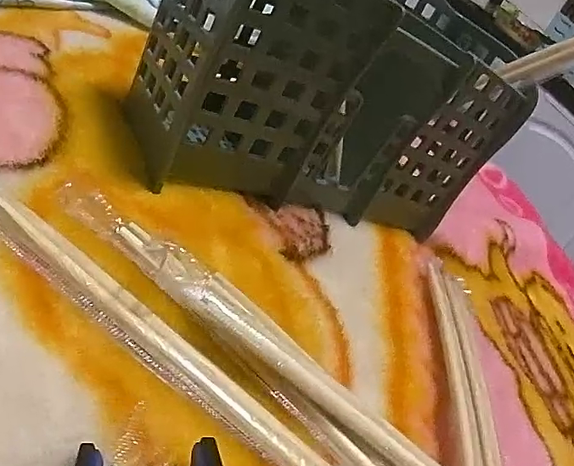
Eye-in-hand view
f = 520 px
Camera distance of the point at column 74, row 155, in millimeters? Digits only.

189

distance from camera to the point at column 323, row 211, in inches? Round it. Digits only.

10

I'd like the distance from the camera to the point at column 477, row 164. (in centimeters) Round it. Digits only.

27

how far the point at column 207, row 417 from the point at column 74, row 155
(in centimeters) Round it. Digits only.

11

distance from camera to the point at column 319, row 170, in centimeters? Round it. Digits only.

24

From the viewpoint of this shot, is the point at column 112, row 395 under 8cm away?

no

